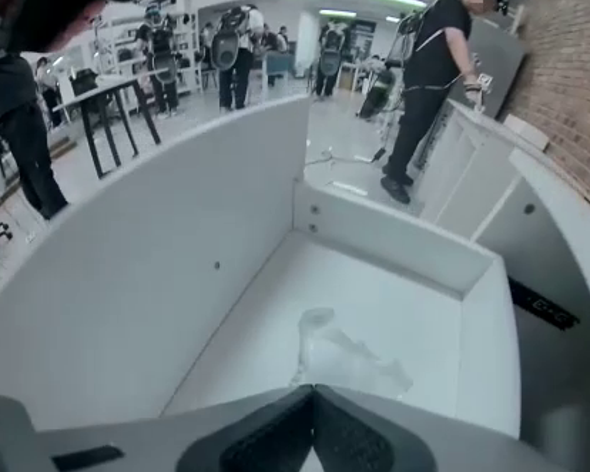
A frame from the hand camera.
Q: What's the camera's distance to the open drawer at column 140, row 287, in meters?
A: Looks like 0.13 m.
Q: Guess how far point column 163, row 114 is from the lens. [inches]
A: 110 in or so.
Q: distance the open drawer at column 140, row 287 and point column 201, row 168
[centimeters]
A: Close to 9 cm.
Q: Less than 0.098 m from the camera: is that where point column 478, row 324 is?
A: no
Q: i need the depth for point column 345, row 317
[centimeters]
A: 24 cm.
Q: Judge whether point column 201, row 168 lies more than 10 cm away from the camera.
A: yes
